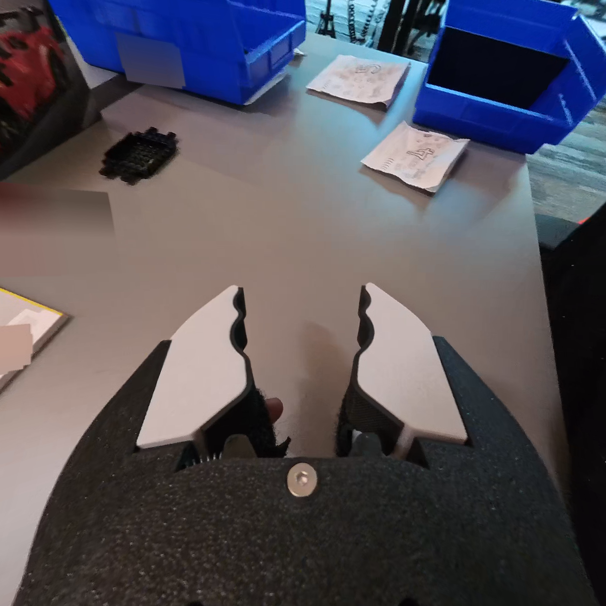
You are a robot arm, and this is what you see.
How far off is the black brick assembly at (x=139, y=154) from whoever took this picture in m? 0.294
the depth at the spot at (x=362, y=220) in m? 0.280
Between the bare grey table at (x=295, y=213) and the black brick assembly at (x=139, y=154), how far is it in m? 0.196
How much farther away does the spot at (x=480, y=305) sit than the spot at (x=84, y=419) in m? 0.076
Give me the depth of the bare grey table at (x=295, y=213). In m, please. 0.275
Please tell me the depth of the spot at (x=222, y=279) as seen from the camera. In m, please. 0.226
